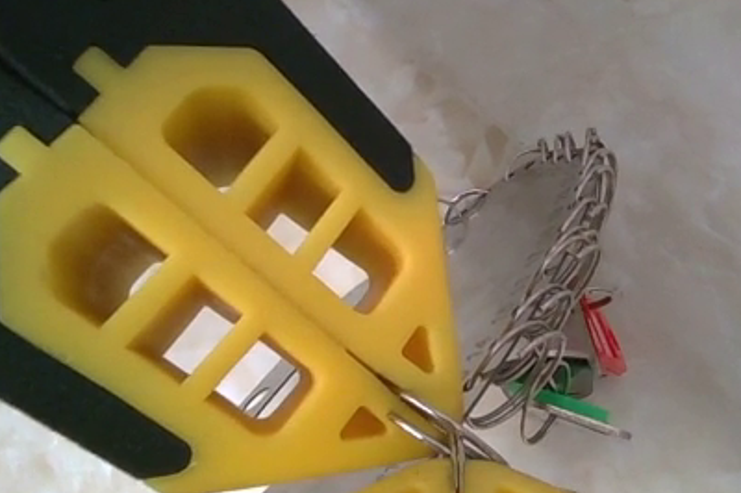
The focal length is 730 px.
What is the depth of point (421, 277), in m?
0.10
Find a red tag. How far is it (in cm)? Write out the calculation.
Pixel: (602, 338)
Edges: (595, 301), (613, 375)
Apparent size = √((613 − 595)² + (375 − 301)²) = 76 px
Real size ≈ 2.2 cm
Depth = focal length × real size / apparent size = 730 × 2.2 / 76 = 21.1 cm
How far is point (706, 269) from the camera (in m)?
0.22
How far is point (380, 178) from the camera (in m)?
0.10
